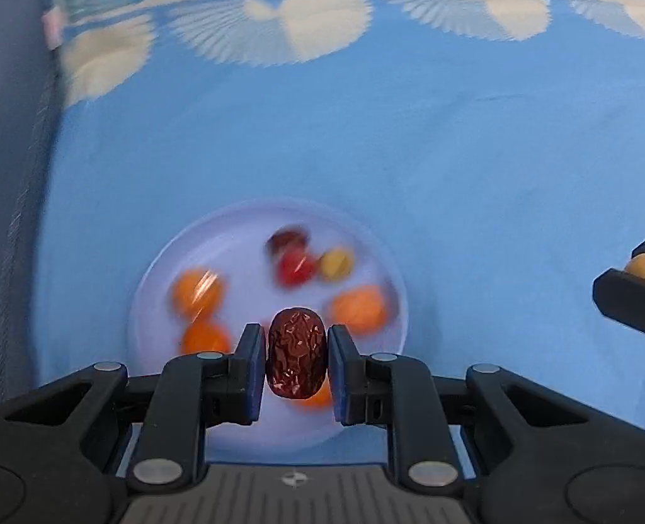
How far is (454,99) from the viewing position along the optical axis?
480 millimetres

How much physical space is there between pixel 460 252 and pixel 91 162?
0.366 meters

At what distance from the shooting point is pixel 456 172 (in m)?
0.424

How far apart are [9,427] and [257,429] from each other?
0.247 m

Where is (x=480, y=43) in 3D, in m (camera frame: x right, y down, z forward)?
(0.210, -0.278, 0.536)

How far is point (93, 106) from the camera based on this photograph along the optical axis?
0.483 m

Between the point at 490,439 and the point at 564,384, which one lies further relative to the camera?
the point at 564,384

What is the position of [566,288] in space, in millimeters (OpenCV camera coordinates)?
(205, 25, 356)

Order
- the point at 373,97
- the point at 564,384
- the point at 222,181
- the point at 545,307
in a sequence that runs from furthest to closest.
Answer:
the point at 373,97
the point at 222,181
the point at 545,307
the point at 564,384

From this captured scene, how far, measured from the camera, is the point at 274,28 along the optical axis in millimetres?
550

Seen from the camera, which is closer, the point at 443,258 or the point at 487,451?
the point at 487,451

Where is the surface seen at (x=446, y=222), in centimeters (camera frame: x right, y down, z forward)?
(10.7, -3.3, 39.4)

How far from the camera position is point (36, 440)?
0.063 m

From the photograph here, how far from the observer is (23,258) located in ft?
1.128

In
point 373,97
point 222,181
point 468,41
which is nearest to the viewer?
point 222,181

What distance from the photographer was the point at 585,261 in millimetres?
369

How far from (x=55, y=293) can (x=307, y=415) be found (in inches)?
8.84

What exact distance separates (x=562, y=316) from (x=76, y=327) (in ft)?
1.268

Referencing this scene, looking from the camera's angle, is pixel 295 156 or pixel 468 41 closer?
pixel 295 156

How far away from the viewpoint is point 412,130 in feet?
1.488

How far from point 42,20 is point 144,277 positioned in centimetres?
39.6

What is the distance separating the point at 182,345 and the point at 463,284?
0.712 feet

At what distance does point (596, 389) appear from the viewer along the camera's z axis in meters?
0.308
